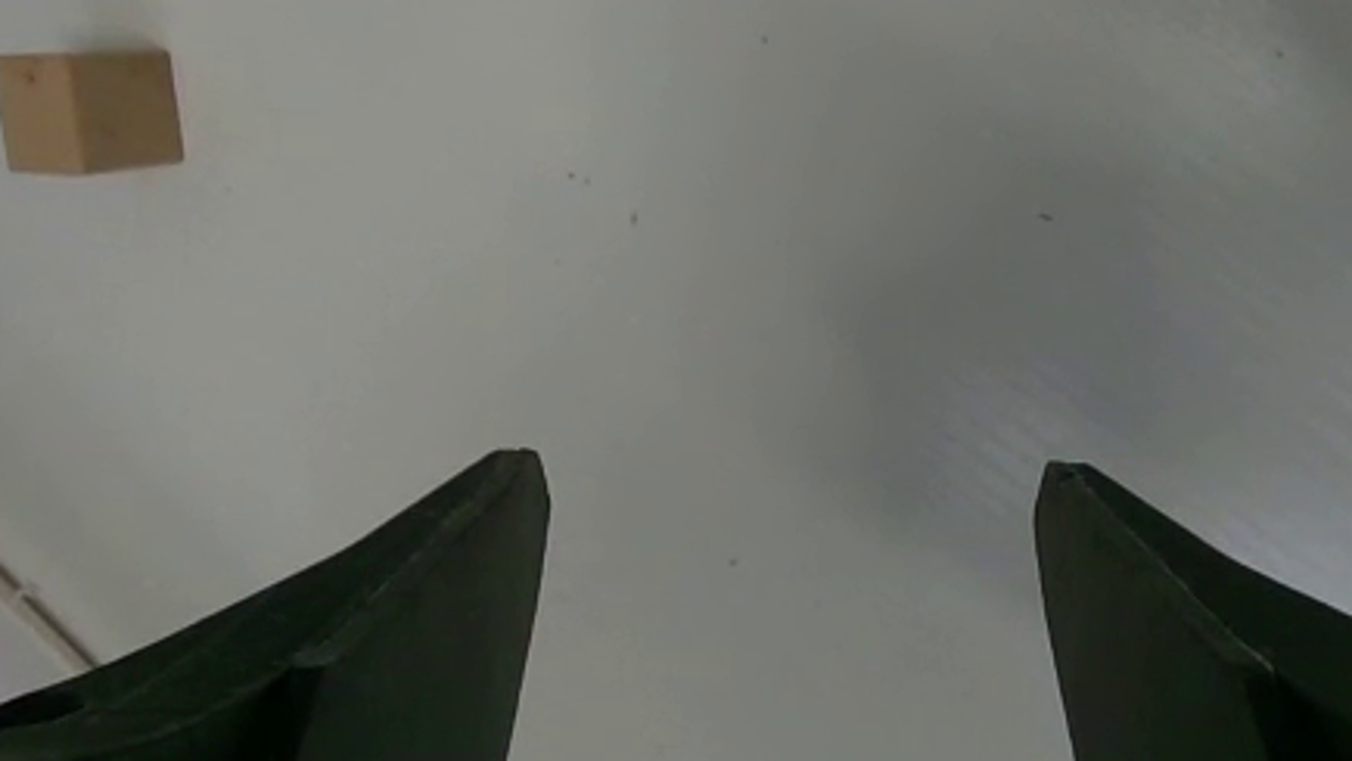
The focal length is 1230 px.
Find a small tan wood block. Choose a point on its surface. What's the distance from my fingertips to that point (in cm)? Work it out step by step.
Where the fingertips would meet: pixel (779, 497), depth: about 14.9 cm
Small tan wood block: pixel (79, 116), depth: about 29.8 cm
Forward = object depth - fingertip depth = 29.8 - 14.9 = 14.9 cm
Right of the fingertips: about -17.5 cm
Down from the fingertips: about -7.2 cm
Total distance = sqrt(forward^2 + right^2 + down^2) = sqrt(14.9^2 + (-17.5)^2 + (-7.2)^2) = 24.1 cm
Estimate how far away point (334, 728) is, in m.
0.08
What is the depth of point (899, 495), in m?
0.26
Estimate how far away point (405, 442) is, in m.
0.32
